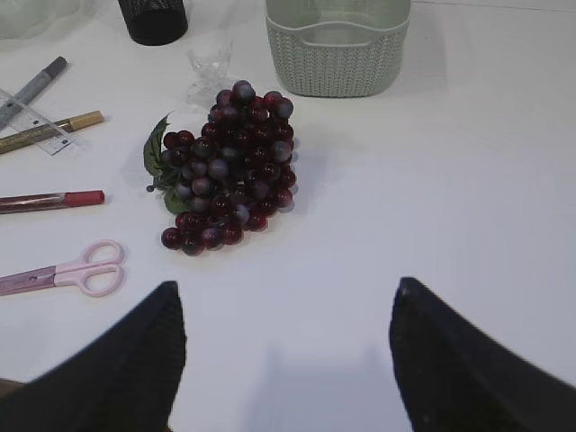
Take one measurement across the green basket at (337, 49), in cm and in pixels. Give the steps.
True span ≈ 13.6 cm
Edge pixels: (271, 48), (401, 48)
Span in the image = 401 - 271 = 130 px
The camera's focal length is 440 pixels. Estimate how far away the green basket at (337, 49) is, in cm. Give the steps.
Distance = focal length * true span / span in the image = 440 * 13.6 / 130 = 46.0 cm
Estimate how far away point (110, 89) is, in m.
0.531
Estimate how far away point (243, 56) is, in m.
0.567
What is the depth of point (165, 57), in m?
0.568
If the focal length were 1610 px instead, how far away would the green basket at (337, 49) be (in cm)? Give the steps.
Distance = focal length * true span / span in the image = 1610 * 13.6 / 130 = 168.4 cm
